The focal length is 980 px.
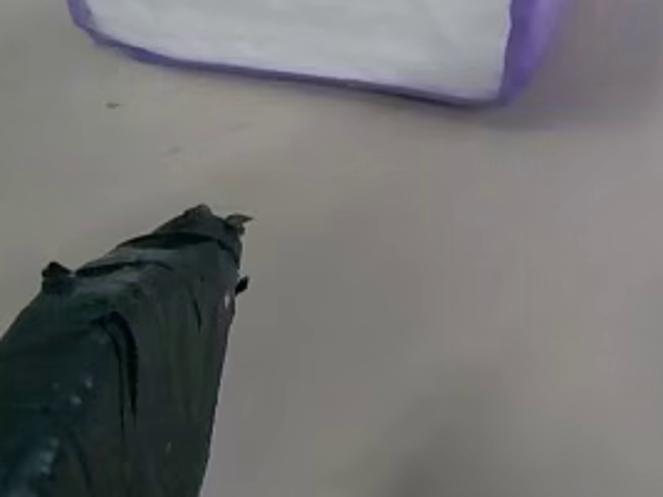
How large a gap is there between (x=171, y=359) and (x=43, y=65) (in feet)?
0.443

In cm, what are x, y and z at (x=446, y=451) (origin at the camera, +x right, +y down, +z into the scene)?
(1.6, 2.8, 13.6)

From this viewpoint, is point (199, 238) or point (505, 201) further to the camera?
point (505, 201)

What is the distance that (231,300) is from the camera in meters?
0.102

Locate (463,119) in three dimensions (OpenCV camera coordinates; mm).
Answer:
(26, -25, 186)

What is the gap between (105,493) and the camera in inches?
2.83

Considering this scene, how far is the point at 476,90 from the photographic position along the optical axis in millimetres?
181

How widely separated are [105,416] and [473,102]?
0.128 metres

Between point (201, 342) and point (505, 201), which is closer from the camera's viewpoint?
point (201, 342)

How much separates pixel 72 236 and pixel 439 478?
7.8 centimetres

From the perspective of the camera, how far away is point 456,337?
14.9cm

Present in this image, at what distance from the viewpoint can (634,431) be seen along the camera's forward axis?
0.440 feet

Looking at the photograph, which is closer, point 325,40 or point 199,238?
point 199,238

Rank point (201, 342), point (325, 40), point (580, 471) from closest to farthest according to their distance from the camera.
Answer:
1. point (201, 342)
2. point (580, 471)
3. point (325, 40)

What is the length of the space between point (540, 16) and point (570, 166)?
0.097 ft

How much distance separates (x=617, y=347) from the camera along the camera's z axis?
0.145 m

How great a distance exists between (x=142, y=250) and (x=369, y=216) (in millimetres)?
82

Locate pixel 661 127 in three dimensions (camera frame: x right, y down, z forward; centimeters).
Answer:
(6.3, -2.3, 17.8)

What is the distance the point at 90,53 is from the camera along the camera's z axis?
0.206m

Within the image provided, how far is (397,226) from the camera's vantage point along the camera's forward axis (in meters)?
0.168

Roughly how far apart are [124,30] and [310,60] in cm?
4.0

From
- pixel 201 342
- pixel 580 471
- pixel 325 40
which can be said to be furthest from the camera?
pixel 325 40

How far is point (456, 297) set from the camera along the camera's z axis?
15.4 cm
